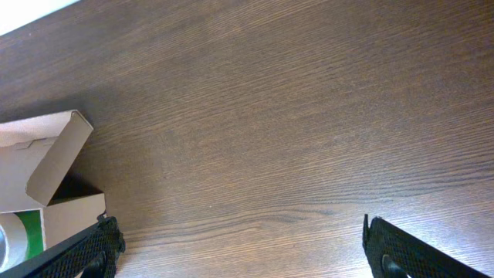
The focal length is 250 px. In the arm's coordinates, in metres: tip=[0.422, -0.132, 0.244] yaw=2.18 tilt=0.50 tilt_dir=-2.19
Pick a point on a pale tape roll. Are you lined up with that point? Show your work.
Pale tape roll: pixel (12, 230)
Where the gripper would land: (279, 171)
Error right in the image: about -0.364 m
Error up in the image: about -0.084 m
Image right, in the arm's axes = (cos(yaw), sin(yaw)) = (cos(2.18), sin(2.18)) = (-0.572, 0.820)
Image up, in the arm's axes = (-sin(yaw), cos(yaw)) = (-0.820, -0.572)
Move = error right * image right + error up * image up = -0.364 * (-0.572, 0.820) + (-0.084) * (-0.820, -0.572) = (0.277, -0.250) m
New position = tip + move = (0.422, -0.132) + (0.277, -0.250) = (0.699, -0.382) m
Distance to move = sqrt(0.277^2 + (-0.250)^2) = 0.373 m
Lined up (within 0.02 m)? 0.373 >= 0.02, so no
